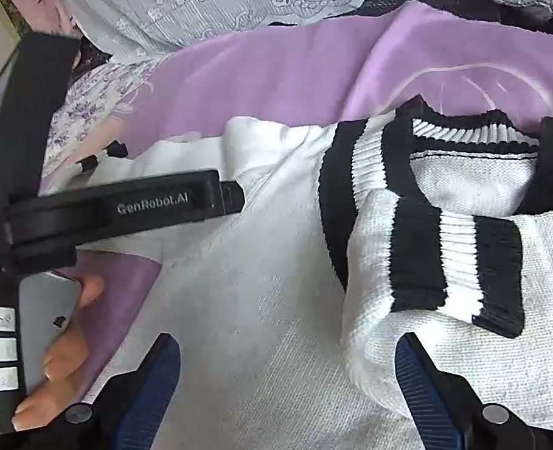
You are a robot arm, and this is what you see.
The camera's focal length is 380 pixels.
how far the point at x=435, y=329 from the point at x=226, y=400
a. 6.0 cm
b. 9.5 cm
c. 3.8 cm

b

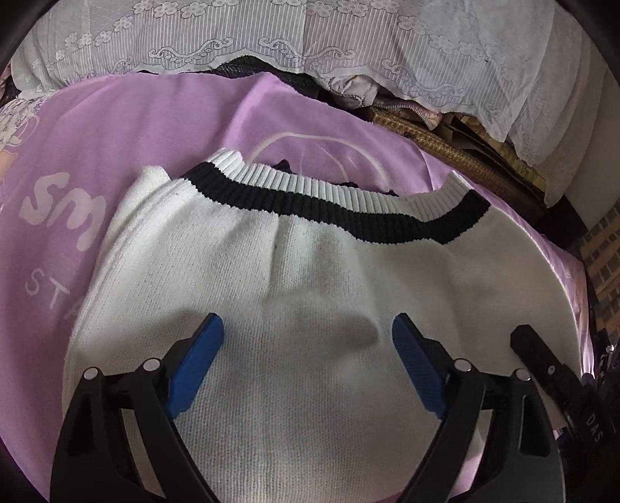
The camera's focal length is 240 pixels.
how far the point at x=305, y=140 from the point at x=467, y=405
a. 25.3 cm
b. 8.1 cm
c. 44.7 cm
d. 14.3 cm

a

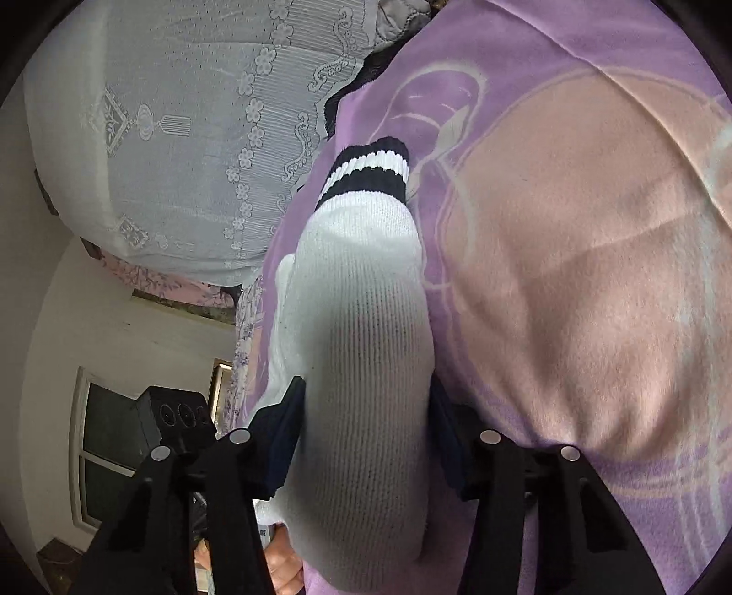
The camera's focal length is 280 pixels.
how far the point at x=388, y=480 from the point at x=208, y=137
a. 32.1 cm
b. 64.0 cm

b

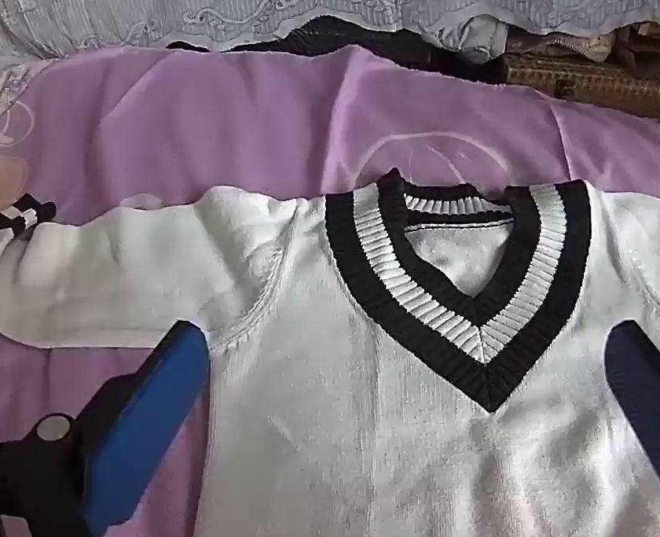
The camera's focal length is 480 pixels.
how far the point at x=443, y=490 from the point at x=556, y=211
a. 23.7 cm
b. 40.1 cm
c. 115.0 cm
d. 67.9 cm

a

